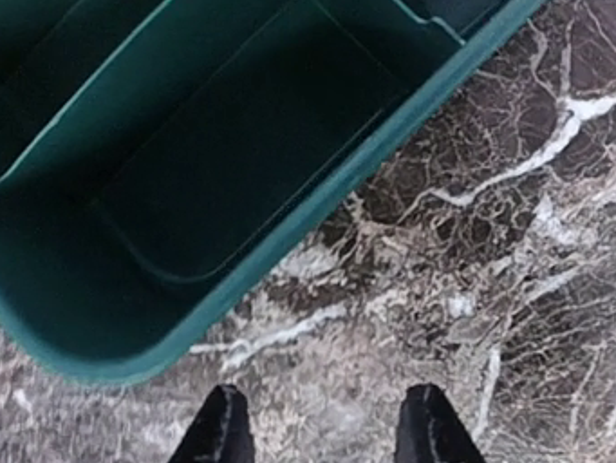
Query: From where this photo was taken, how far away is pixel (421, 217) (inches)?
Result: 8.1 in
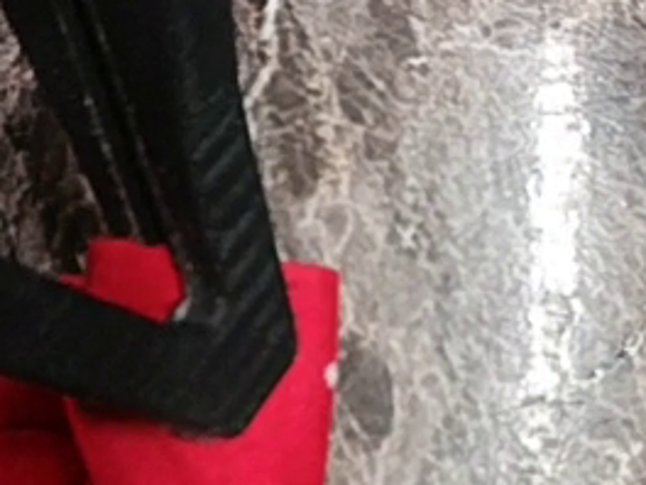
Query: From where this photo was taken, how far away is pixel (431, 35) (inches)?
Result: 5.2 in
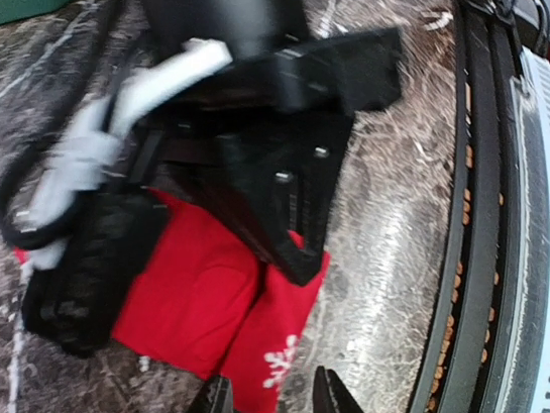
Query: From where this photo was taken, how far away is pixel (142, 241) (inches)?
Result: 3.3 in
